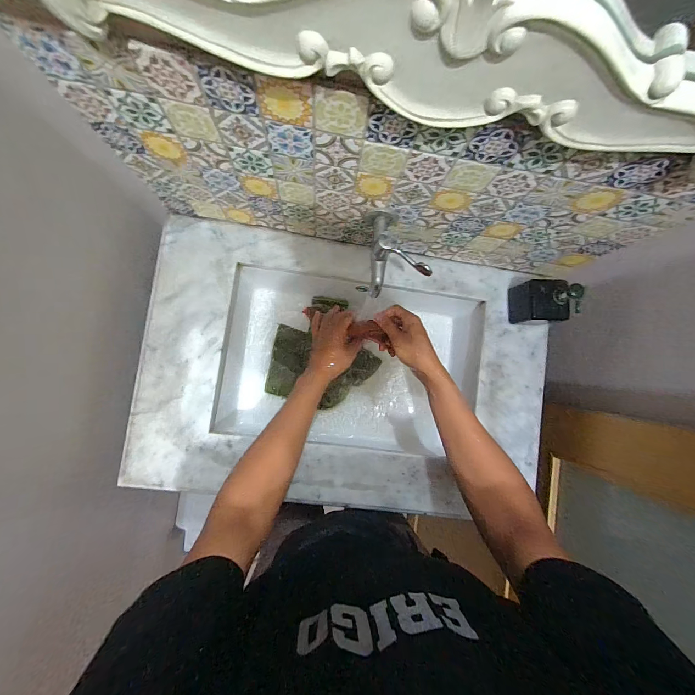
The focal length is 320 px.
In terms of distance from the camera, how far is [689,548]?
0.435 m

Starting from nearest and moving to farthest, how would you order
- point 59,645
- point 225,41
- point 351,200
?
point 225,41 → point 351,200 → point 59,645

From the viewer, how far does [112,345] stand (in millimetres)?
566

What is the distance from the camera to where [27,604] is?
0.439 m

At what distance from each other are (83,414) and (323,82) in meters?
0.587

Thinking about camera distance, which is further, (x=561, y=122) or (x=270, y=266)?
(x=270, y=266)

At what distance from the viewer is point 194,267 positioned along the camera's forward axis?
0.538 m

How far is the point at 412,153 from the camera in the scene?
323 mm

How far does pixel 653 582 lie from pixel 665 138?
0.602 meters

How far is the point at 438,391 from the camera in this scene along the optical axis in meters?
0.465

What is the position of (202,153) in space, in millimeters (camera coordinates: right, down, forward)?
(-169, -226, 371)

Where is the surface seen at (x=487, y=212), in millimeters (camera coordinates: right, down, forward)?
(181, -175, 411)

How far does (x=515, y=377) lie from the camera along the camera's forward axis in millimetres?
580

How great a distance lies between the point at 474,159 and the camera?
0.316m

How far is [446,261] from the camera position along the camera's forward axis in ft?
1.892

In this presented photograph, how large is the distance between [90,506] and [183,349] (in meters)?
0.309

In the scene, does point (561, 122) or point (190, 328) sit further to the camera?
point (190, 328)

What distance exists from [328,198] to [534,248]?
1.077 ft

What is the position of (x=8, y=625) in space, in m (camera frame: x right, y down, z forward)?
(-0.445, 0.365, 0.417)

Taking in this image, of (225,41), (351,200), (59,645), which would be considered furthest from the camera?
(59,645)

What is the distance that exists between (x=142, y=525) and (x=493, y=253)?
2.700 ft

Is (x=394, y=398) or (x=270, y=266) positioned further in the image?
(x=394, y=398)

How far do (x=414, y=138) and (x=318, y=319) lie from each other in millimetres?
363
